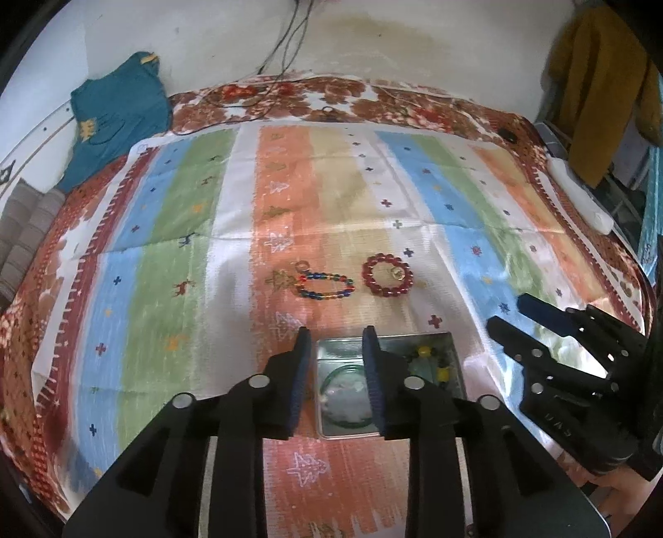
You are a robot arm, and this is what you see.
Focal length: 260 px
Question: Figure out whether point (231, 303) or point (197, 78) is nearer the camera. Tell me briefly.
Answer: Point (231, 303) is closest.

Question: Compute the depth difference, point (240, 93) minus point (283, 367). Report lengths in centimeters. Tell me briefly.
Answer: By about 58.8cm.

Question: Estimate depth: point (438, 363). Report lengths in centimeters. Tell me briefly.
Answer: Roughly 25.3cm from the viewpoint.

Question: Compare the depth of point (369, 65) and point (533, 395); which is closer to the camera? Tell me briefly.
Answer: That's point (533, 395).

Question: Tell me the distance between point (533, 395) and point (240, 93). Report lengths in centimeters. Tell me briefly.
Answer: About 100.3cm, straight-line.

